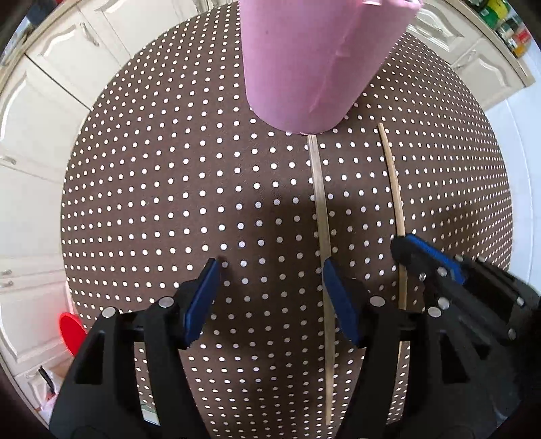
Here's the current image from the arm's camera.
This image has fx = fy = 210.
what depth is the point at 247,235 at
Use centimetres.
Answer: Depth: 12.8 centimetres.
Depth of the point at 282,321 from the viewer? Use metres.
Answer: Roughly 0.123 metres from the viewpoint.
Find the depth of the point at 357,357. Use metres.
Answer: Around 0.121 metres.
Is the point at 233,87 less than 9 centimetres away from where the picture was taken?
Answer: no
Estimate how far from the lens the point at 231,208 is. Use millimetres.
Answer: About 130 millimetres.
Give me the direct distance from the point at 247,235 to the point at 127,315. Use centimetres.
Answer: It comes to 8.4 centimetres.
